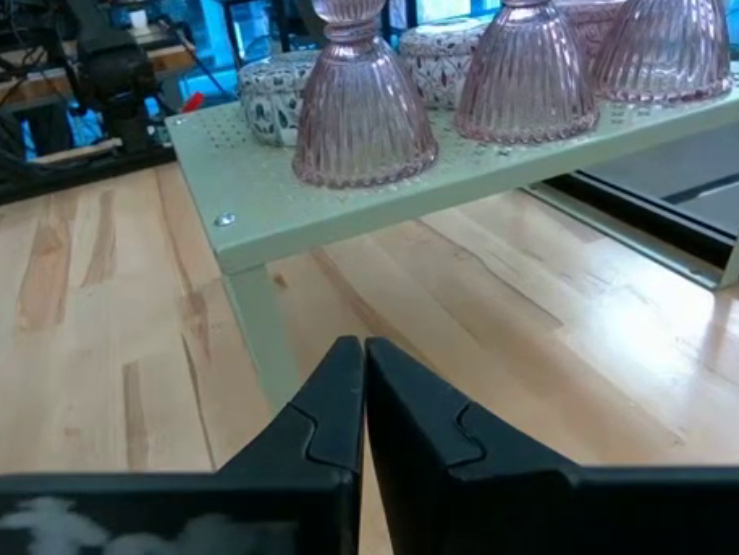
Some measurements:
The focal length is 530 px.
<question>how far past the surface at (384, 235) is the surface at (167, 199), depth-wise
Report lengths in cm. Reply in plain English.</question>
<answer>Along the optical axis, the surface at (167, 199) is offset behind the surface at (384, 235) by 12.2 cm.</answer>
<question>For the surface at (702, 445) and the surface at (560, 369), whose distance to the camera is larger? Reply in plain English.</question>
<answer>Of the surface at (702, 445) and the surface at (560, 369), the one with the larger depth is the surface at (560, 369).</answer>
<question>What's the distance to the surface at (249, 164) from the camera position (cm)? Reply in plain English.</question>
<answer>The z-distance from the camera to the surface at (249, 164) is 26.5 cm.</answer>
